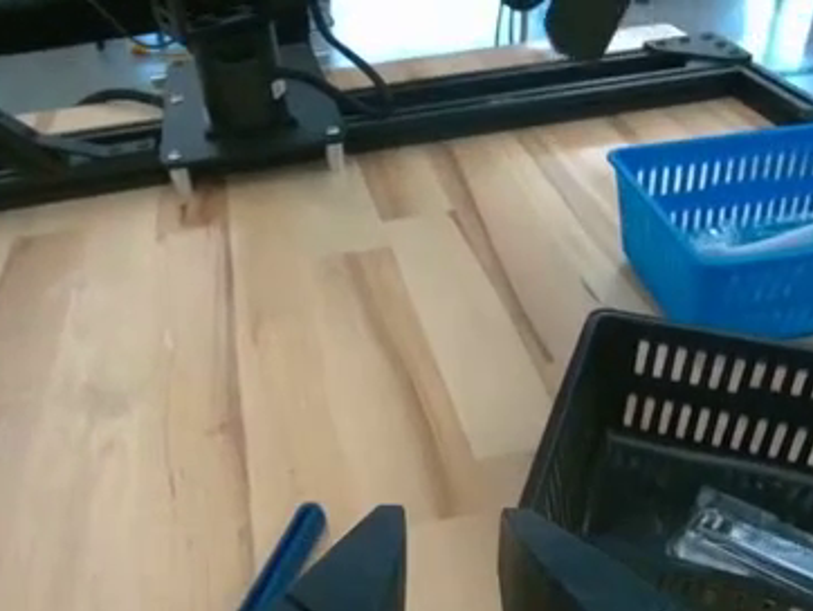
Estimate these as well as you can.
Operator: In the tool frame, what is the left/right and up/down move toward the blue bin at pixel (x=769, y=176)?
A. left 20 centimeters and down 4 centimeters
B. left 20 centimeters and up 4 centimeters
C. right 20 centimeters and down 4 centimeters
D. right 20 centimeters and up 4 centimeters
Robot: D.
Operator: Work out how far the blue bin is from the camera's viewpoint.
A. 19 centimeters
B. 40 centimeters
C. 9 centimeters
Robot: B.
